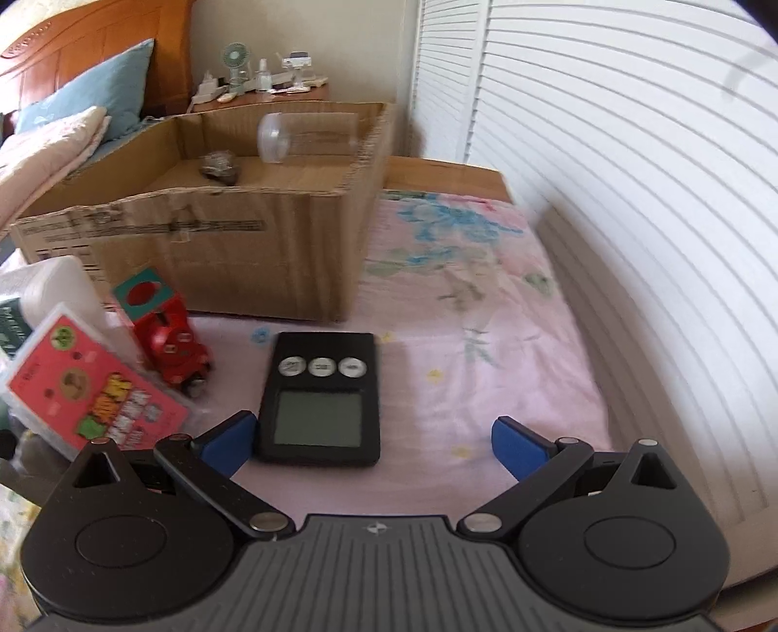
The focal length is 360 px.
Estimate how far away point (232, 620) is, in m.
0.034
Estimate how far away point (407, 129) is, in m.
1.315
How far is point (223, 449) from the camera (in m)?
0.099
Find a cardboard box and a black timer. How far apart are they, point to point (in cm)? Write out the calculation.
Cardboard box: pixel (279, 242), depth ~ 15.3 cm
Black timer: pixel (317, 415), depth ~ 14.9 cm
Offset across the image ~ 7.7 cm
Depth offset = 15.3 - 14.9 = 0.4 cm
Total distance = sqrt(offset across the image**2 + depth offset**2) = sqrt(7.7**2 + 0.4**2) = 7.7 cm
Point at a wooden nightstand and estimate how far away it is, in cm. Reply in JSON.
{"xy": [317, 93], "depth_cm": 97.9}
